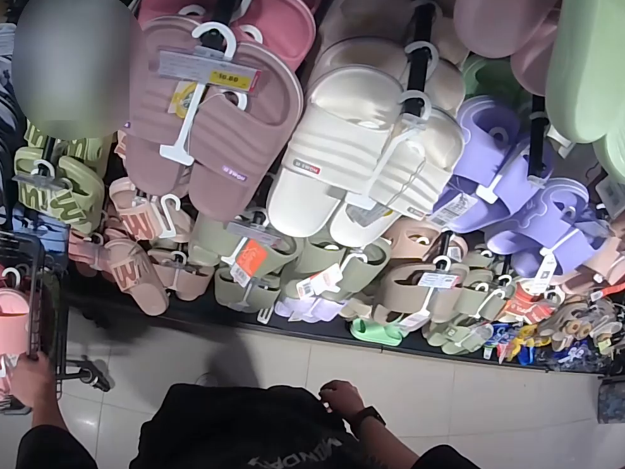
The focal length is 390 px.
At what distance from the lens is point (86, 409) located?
1.157 metres

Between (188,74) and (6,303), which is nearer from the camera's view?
(188,74)

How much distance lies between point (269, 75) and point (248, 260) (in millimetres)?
435

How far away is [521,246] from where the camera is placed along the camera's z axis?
692mm

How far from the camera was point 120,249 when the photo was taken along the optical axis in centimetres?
90.9

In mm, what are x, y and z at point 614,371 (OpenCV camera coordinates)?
(1948, 820, 1779)

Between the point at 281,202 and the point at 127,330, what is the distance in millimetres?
1039

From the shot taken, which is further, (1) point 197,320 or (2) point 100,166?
(1) point 197,320

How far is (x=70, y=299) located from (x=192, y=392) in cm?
77.0

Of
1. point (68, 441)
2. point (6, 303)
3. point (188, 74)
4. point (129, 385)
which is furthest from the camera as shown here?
point (129, 385)

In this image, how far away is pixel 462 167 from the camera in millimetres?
506

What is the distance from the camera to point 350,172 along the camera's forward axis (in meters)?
0.431

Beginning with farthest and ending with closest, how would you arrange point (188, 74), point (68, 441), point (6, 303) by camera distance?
point (6, 303) → point (68, 441) → point (188, 74)

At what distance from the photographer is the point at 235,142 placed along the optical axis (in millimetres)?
375

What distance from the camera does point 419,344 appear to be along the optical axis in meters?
1.569

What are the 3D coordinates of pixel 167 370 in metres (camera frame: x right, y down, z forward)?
(-0.520, 0.490, 1.268)

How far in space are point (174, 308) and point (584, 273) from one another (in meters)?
1.195

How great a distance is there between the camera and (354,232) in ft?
1.857

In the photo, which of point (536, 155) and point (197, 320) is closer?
point (536, 155)

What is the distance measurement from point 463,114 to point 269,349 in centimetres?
122.7

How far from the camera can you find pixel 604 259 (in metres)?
0.616

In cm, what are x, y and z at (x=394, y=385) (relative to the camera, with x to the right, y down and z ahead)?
(38.5, 68.1, 164.9)

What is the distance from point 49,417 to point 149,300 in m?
0.552
